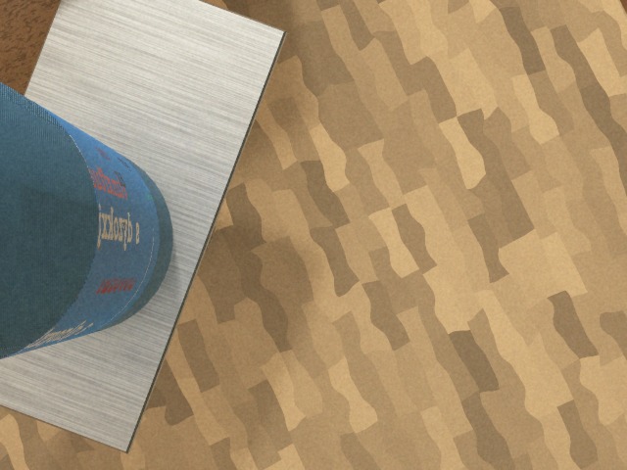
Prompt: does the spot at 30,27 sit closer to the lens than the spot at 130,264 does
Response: No

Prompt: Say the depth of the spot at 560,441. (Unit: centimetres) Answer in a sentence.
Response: From the lens, the spot at 560,441 is about 60.3 cm away.

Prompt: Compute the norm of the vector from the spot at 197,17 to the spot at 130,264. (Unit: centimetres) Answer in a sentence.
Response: The 3D distance between the spot at 197,17 and the spot at 130,264 comes to 15.1 cm.

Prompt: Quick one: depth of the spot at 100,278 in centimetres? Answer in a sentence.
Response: The distance from the camera to the spot at 100,278 is 30.7 cm.

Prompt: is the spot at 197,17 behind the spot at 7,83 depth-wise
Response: No

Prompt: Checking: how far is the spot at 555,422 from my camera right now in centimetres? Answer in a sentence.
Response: The camera is separated from the spot at 555,422 by 60.3 cm.

